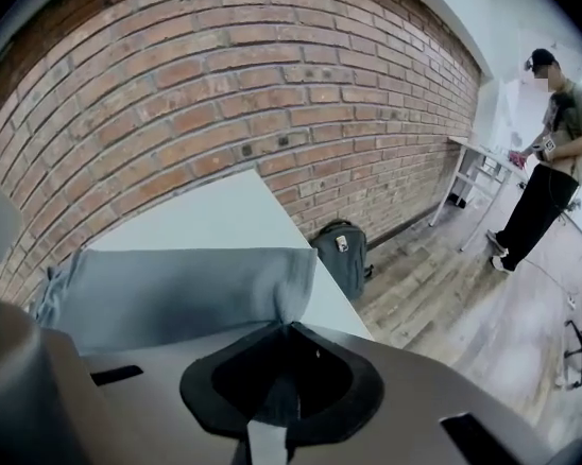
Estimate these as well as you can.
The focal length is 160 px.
(1) camera distance: the point at (383, 124) less than the point at (424, 252)?
Solution: yep
(2) Could you work out the distance between the point at (255, 207) and the point at (168, 300)?
Solution: Estimated: 6.2 inches.
(3) For the point at (360, 134) and the dark backpack, whose distance to the camera is larger? If something is missing from the image, reply 'N/A'.
Solution: The dark backpack is farther.
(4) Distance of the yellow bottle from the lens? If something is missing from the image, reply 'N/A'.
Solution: N/A
